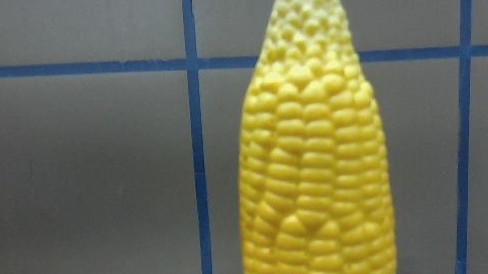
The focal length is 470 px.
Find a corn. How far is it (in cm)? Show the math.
Location: (317, 224)
Edges: (239, 180), (387, 173)
Apparent size = √((387 − 239)² + (180 − 173)²) = 148 px
True size ≈ 3.8 cm
Depth = focal length × true size ÷ apparent size = 470 × 3.8 ÷ 148 = 12.1 cm
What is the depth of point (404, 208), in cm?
42.4
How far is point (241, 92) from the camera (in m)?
0.408
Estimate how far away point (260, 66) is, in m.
0.119
